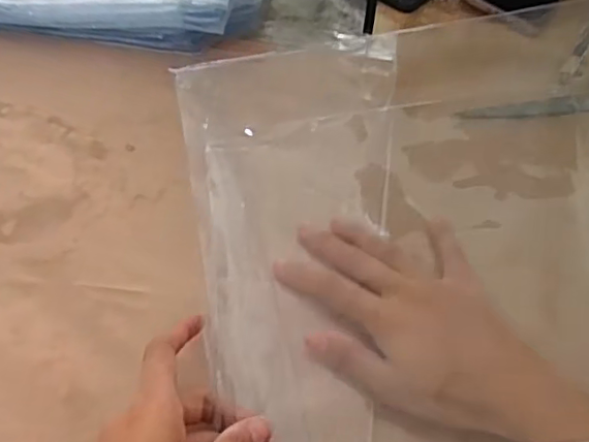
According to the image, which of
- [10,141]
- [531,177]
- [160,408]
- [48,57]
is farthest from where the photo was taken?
[48,57]

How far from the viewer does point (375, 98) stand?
0.477m

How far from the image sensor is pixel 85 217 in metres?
0.406

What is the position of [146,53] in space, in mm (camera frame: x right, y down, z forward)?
(-123, -139, 507)

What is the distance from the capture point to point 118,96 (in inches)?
18.62

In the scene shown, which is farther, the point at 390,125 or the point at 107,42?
the point at 107,42

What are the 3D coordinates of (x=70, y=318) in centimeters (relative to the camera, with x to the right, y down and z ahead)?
(-13.2, 5.8, 36.9)

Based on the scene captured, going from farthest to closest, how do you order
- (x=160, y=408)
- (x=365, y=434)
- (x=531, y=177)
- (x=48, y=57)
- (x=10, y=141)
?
1. (x=48, y=57)
2. (x=10, y=141)
3. (x=531, y=177)
4. (x=365, y=434)
5. (x=160, y=408)

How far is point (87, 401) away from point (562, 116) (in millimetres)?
362

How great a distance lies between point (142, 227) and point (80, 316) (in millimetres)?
69

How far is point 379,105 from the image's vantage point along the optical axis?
473 mm

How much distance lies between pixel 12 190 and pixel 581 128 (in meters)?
0.386

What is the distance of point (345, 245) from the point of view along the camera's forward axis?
0.385m

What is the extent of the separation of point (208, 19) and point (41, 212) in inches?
7.44

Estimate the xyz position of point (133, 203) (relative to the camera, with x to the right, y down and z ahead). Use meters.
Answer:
(-0.108, -0.012, 0.415)

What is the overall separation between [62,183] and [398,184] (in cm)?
23.0

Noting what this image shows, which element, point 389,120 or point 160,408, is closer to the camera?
point 160,408

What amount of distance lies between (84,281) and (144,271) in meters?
0.036

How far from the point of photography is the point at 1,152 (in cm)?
43.2

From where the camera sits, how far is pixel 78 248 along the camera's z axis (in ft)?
1.290

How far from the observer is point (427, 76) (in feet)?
1.631

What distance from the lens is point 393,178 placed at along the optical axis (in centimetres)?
43.1

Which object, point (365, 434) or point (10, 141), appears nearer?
point (365, 434)
